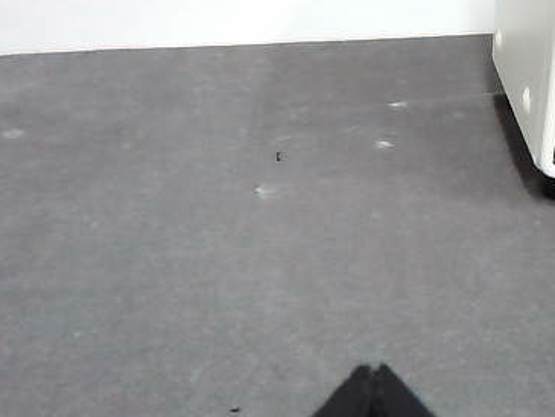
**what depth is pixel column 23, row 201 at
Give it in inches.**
18.5 in.

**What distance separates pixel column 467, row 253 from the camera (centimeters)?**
36.7 cm.

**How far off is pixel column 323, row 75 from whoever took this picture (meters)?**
0.637 m.

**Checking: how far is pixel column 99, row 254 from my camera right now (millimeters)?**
404 mm.

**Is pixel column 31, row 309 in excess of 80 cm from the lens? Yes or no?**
No.

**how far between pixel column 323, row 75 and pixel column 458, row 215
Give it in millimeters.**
273 mm.

